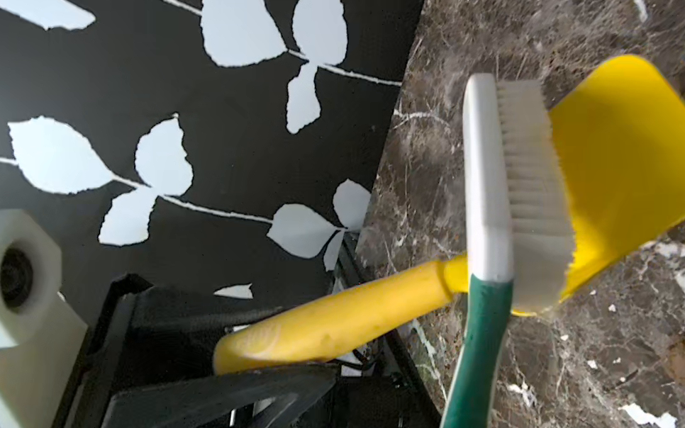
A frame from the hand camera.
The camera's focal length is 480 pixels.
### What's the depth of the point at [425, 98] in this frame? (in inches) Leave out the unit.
21.0

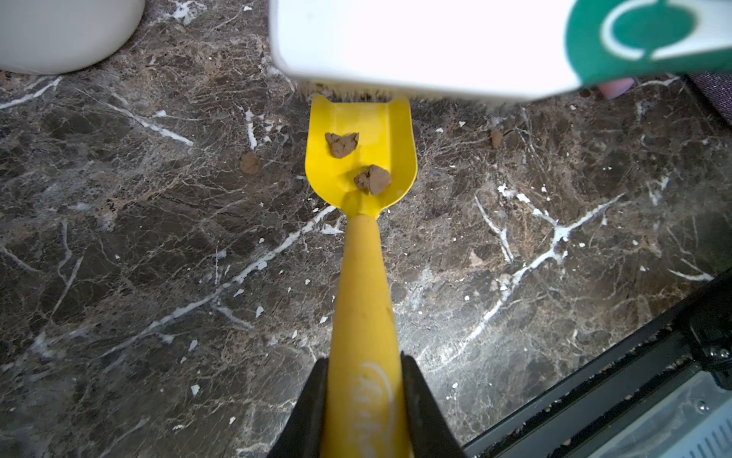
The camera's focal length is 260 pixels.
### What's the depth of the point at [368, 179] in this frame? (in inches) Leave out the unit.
5.8

